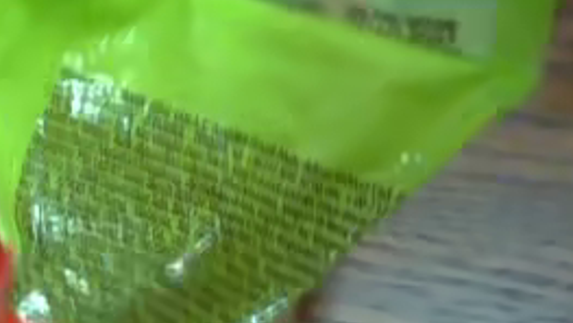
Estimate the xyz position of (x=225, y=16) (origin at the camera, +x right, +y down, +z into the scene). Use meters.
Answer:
(-0.009, -0.020, 0.096)

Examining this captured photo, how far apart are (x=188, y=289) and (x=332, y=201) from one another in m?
0.026

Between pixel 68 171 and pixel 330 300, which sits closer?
pixel 68 171

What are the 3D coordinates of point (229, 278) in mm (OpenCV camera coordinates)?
(-9, 17, 104)

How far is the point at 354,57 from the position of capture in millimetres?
95

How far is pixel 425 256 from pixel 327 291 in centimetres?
2.4

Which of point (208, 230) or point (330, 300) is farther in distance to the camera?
point (330, 300)

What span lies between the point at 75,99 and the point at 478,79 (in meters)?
0.057

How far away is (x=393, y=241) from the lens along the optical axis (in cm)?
15.6

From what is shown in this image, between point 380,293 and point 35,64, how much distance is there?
0.304 feet

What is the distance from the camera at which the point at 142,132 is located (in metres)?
0.101

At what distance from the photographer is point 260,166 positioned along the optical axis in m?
0.099

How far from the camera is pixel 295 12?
0.312 ft

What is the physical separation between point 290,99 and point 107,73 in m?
0.027

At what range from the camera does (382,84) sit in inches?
3.78

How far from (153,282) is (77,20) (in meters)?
0.041

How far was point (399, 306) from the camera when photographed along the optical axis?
0.526ft

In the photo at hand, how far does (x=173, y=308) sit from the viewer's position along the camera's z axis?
10.7 centimetres

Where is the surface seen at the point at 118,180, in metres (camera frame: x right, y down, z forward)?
(-0.025, 0.003, 0.103)

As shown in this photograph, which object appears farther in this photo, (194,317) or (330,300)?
(330,300)

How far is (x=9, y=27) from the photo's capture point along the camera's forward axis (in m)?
0.106
